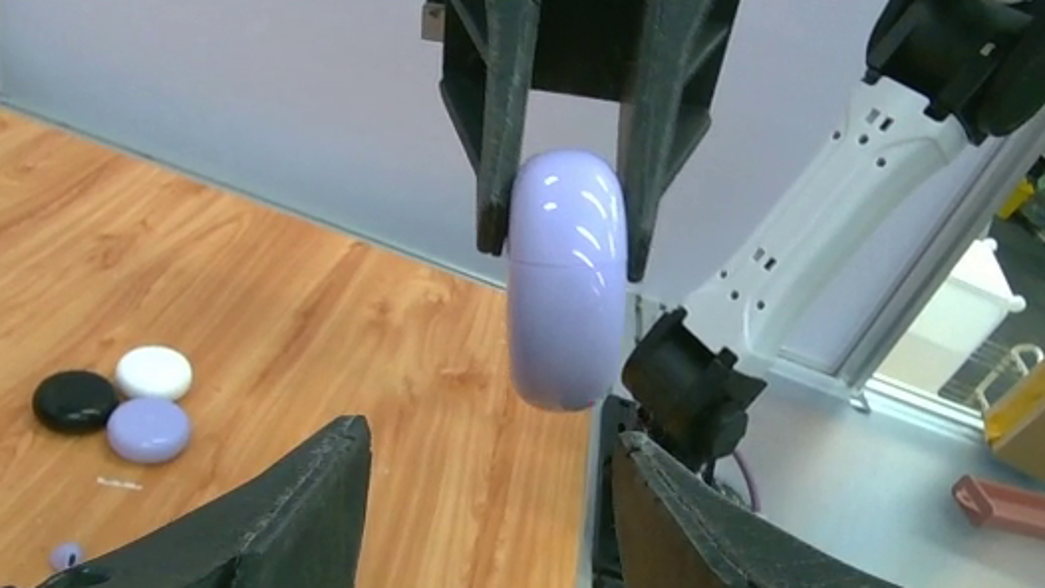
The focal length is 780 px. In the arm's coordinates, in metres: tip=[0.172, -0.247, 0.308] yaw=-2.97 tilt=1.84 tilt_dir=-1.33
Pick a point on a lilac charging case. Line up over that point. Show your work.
Lilac charging case: at (567, 235)
Spot straight below the gripper: (485, 439)
Offset right in the image ≈ 0.000 m
Offset up in the image ≈ 0.002 m
Image right, in the arm's axes = (cos(yaw), sin(yaw)) = (cos(-2.97), sin(-2.97)) = (-0.985, -0.171)
Image up, in the arm's axes = (-sin(yaw), cos(yaw)) = (0.171, -0.985)
Move = offset right × image right + offset up × image up = 0.000 × (-0.985, -0.171) + 0.002 × (0.171, -0.985) = (0.000, -0.002) m
Target = tip + move = (0.172, -0.247) + (0.000, -0.002) = (0.172, -0.249) m
Distance to move = √(0.000² + (-0.002)²) = 0.002 m
Lined up to begin with (within 0.02 m)? 0.002 < 0.02, so yes
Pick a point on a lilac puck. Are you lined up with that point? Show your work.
Lilac puck: at (148, 430)
Spot straight below the gripper: (485, 439)
Offset right in the image ≈ -0.148 m
Offset up in the image ≈ 0.252 m
Image right, in the arm's axes = (cos(yaw), sin(yaw)) = (cos(-2.97), sin(-2.97)) = (-0.985, -0.171)
Image up, in the arm's axes = (-sin(yaw), cos(yaw)) = (0.171, -0.985)
Move = offset right × image right + offset up × image up = -0.148 × (-0.985, -0.171) + 0.252 × (0.171, -0.985) = (0.189, -0.223) m
Target = tip + move = (0.172, -0.247) + (0.189, -0.223) = (0.361, -0.470) m
Distance to move = √(0.189² + (-0.223)²) = 0.292 m
Lined up (within 0.02 m)? 0.292 ≥ 0.02, so no
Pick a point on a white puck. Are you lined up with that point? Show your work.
White puck: at (151, 370)
Spot straight below the gripper: (485, 439)
Offset right in the image ≈ -0.165 m
Offset up in the image ≈ 0.305 m
Image right, in the arm's axes = (cos(yaw), sin(yaw)) = (cos(-2.97), sin(-2.97)) = (-0.985, -0.171)
Image up, in the arm's axes = (-sin(yaw), cos(yaw)) = (0.171, -0.985)
Move = offset right × image right + offset up × image up = -0.165 × (-0.985, -0.171) + 0.305 × (0.171, -0.985) = (0.215, -0.272) m
Target = tip + move = (0.172, -0.247) + (0.215, -0.272) = (0.387, -0.519) m
Distance to move = √(0.215² + (-0.272)²) = 0.347 m
Lined up (within 0.02 m)? 0.347 ≥ 0.02, so no
